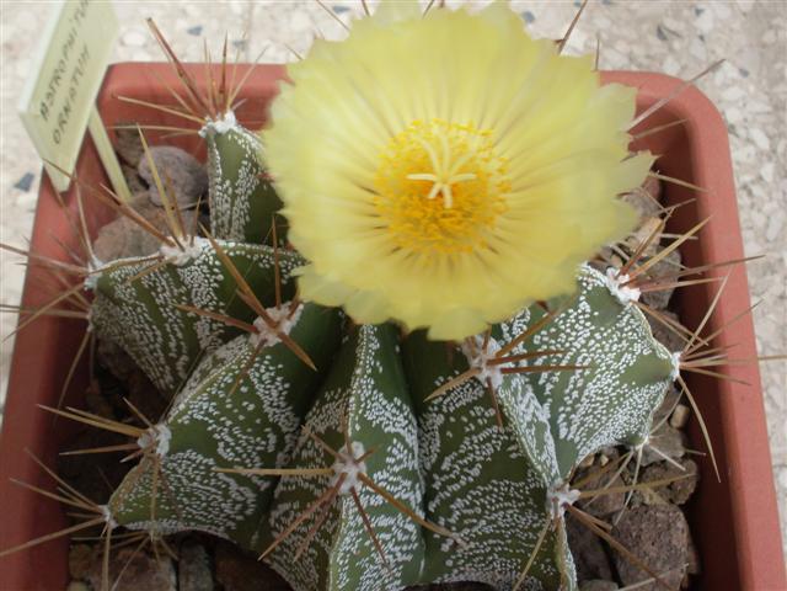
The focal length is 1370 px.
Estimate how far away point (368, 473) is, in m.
0.21
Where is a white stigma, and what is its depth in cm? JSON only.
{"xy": [443, 172], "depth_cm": 18.7}
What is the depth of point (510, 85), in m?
0.19
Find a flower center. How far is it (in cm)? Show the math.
Location: (440, 187)
Edges: (427, 253), (454, 123)
Span in the image = √((454 - 427)² + (253 - 123)²) = 133 px
Actual span ≈ 1.8 cm
Depth = focal length · actual span / span in the image = 1370 · 1.8 / 133 = 18.5 cm
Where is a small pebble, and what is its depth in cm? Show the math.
Location: (176, 174)
Edges: (143, 158), (204, 191)
Span in the image = √((204 - 143)² + (191 - 158)²) = 69 px
Actual span ≈ 1.6 cm
Depth = focal length · actual span / span in the image = 1370 · 1.6 / 69 = 31.8 cm
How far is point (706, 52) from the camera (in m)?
0.37
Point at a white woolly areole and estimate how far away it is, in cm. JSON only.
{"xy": [348, 468], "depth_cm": 20.7}
